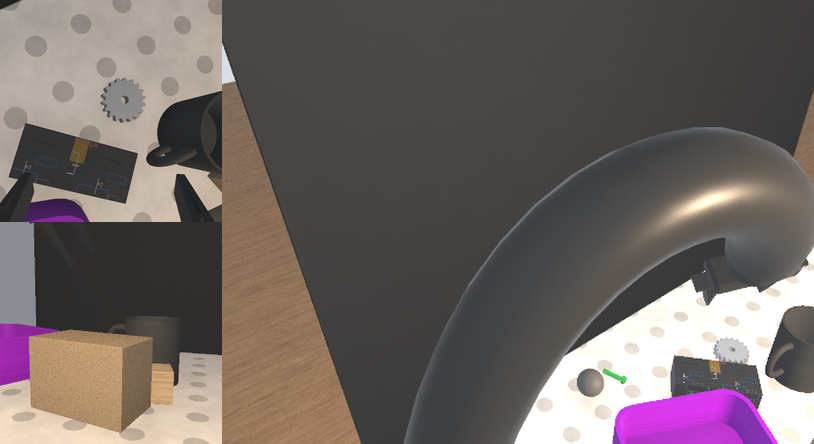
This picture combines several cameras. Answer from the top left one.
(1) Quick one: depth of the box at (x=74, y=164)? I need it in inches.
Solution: It's about 10.2 inches away.
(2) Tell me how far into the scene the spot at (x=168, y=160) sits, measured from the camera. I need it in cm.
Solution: The camera is 24.8 centimetres from the spot at (x=168, y=160).
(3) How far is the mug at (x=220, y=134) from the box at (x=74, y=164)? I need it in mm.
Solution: That's roughly 188 millimetres.
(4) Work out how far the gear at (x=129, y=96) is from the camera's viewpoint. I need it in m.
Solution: Maybe 0.312 metres.
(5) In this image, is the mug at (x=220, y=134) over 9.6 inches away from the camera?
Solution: yes
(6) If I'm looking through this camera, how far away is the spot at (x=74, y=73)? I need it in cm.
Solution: Its depth is about 31.3 centimetres.
